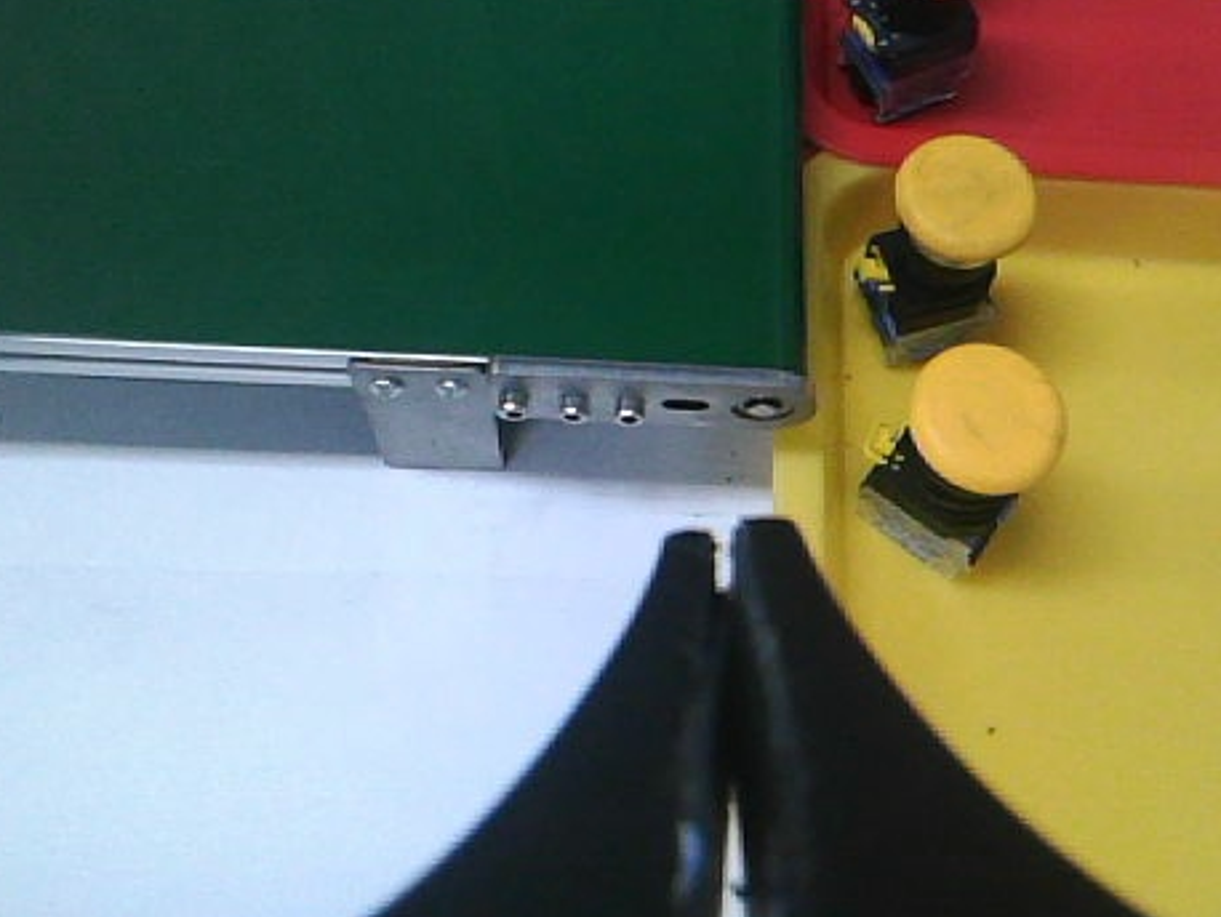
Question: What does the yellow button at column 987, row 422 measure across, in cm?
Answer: roughly 3.6 centimetres

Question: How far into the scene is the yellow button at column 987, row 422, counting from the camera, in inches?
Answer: roughly 12.2 inches

